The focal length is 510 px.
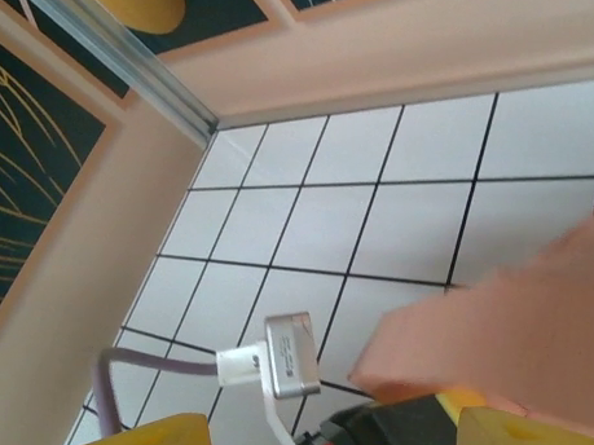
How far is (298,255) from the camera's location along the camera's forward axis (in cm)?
52.1

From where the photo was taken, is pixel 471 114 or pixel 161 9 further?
pixel 161 9

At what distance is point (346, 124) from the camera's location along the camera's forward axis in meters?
0.58

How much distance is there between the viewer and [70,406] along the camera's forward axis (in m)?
0.62

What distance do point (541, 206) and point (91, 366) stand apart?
0.56 m

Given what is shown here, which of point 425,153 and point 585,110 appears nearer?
point 585,110

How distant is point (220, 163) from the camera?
693 mm

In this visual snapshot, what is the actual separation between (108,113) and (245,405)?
444 mm

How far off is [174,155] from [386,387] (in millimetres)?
598

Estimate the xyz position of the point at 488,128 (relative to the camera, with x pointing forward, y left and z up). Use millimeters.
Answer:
(464, -175, 86)

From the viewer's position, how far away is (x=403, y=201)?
1.564 feet

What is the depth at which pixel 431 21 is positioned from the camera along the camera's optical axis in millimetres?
483

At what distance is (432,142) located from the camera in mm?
492

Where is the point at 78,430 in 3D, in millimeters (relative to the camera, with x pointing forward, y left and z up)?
(584, 251, -239)

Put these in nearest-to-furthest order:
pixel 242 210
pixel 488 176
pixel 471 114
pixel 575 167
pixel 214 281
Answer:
pixel 575 167
pixel 488 176
pixel 471 114
pixel 214 281
pixel 242 210

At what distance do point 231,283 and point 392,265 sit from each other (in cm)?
19.4

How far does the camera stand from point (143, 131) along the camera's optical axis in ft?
2.42

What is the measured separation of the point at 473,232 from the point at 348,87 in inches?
10.50

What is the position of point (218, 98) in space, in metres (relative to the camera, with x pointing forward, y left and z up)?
(0.744, 0.111, 0.175)

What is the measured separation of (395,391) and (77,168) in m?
0.56

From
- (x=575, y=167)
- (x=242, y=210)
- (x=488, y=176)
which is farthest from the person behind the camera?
(x=242, y=210)

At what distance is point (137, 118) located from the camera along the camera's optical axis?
733mm
